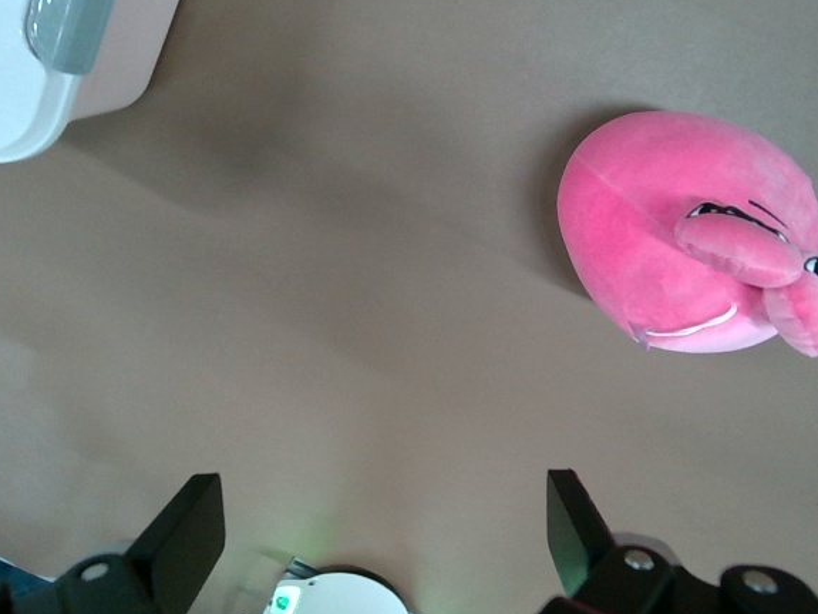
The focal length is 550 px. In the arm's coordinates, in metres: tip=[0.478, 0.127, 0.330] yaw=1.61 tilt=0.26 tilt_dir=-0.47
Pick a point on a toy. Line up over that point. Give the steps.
Toy: pixel (689, 251)
Spot straight below the gripper: (454, 220)
Offset right in the picture: about 0.139 m
Offset up in the picture: about 0.024 m (measured in the arm's xy plane; from this camera angle, the point appears below the landing spot)
Picture right, in the arm's axes = (cos(yaw), sin(yaw)) = (cos(1.61), sin(1.61)) = (-0.039, 0.999)
Picture up, in the arm's axes = (-sin(yaw), cos(yaw)) = (-0.999, -0.039)
Move = offset right * picture right + offset up * picture up = 0.139 * (-0.039, 0.999) + 0.024 * (-0.999, -0.039) = (-0.029, 0.138) m
Target = tip + move = (0.478, 0.127) + (-0.029, 0.138) = (0.449, 0.265) m
Distance to move = sqrt((-0.029)^2 + 0.138^2) = 0.141 m
Already lined up (within 0.02 m)? 0.141 >= 0.02, so no
